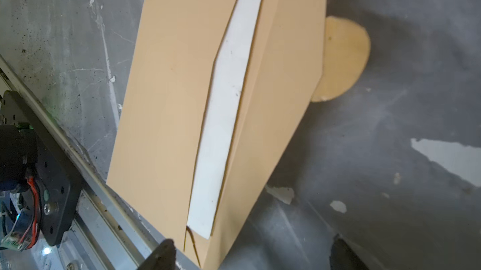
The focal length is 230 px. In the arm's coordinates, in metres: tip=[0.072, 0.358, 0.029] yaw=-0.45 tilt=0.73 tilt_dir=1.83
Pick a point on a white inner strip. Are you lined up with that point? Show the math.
White inner strip: at (229, 102)
Going straight down, the gripper lands at: (271, 233)
Offset right in the picture ≈ -0.024 m
Offset up in the picture ≈ 0.064 m
Picture right, in the arm's axes = (cos(yaw), sin(yaw)) = (cos(-0.45), sin(-0.45)) = (0.900, -0.435)
Picture up, in the arm's axes = (-sin(yaw), cos(yaw)) = (0.435, 0.900)
Move = offset right · picture right + offset up · picture up = -0.024 · (0.900, -0.435) + 0.064 · (0.435, 0.900) = (0.006, 0.068) m
New position = tip + move = (0.072, 0.358) + (0.006, 0.068) = (0.078, 0.426) m
Length of the move = √(0.006² + 0.068²) = 0.068 m
Lined up (within 0.02 m)? 0.068 ≥ 0.02, so no
